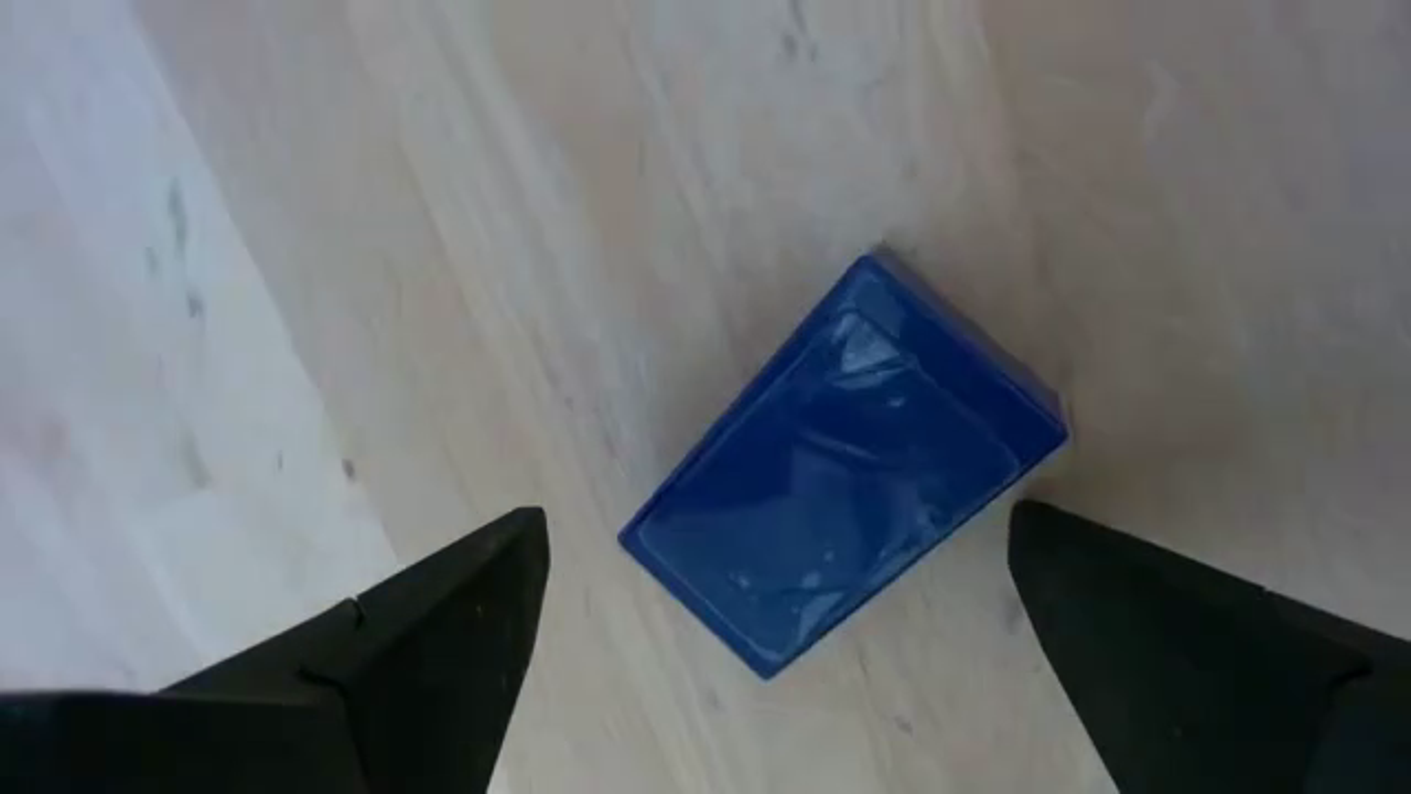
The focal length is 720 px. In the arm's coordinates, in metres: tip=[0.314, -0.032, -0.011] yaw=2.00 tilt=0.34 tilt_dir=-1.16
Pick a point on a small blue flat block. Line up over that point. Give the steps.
Small blue flat block: pixel (843, 462)
Spot straight below the gripper: (777, 528)
Gap right in the picture ≈ 0.011 m
Gap up in the picture ≈ 0.018 m
Picture right, in the arm's axes = (cos(yaw), sin(yaw)) = (cos(2.00), sin(2.00)) = (-0.416, 0.909)
Picture up, in the arm's axes = (-sin(yaw), cos(yaw)) = (-0.909, -0.416)
Move = gap right × picture right + gap up × picture up = 0.011 × (-0.416, 0.909) + 0.018 × (-0.909, -0.416) = (-0.021, 0.003) m
New position = tip + move = (0.314, -0.032) + (-0.021, 0.003) = (0.293, -0.029) m
Distance to move = √((-0.021)² + 0.003²) = 0.021 m
Lined up before the move (within 0.02 m)? 0.021 ≥ 0.02, so no
